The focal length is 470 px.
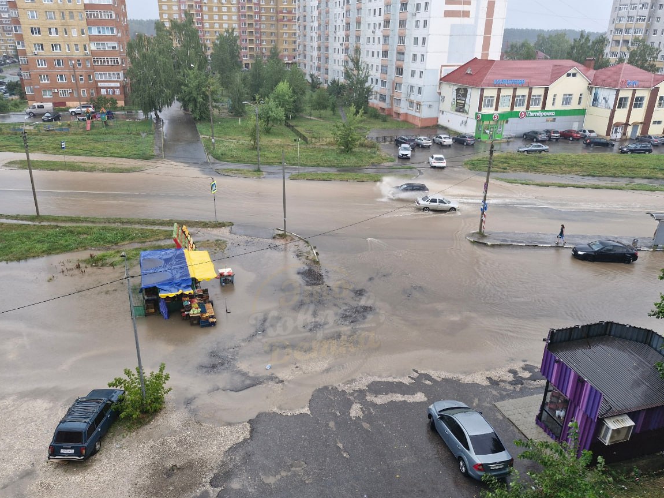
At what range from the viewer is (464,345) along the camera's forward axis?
18.4 meters

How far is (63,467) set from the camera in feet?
40.4

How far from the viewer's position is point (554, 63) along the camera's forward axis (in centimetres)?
6061

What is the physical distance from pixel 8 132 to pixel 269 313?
51105 mm

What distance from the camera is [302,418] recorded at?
14.4 meters

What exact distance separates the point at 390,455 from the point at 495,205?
2572cm

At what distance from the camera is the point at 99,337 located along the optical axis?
59.3 feet

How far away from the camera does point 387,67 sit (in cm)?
7092

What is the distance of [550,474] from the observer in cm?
1049

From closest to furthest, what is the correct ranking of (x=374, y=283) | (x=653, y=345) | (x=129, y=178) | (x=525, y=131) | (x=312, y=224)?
(x=653, y=345) < (x=374, y=283) < (x=312, y=224) < (x=129, y=178) < (x=525, y=131)

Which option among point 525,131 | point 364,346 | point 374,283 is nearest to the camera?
point 364,346

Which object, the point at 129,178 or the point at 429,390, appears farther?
the point at 129,178

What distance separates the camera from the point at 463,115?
58.8 metres

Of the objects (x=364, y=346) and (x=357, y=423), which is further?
(x=364, y=346)

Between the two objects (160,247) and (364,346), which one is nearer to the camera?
(364,346)

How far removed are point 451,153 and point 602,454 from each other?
1668 inches

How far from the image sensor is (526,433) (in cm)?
1393

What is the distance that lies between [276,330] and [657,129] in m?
64.4

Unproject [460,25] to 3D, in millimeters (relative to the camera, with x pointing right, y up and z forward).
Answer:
(16568, 28862, 60478)

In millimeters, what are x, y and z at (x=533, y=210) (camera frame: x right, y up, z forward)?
(14441, 2735, 33929)

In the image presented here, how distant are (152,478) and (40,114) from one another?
71223 millimetres

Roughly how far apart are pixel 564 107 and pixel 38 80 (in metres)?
73.7

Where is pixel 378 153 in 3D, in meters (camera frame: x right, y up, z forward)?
(4.92, 10.10, 49.36)
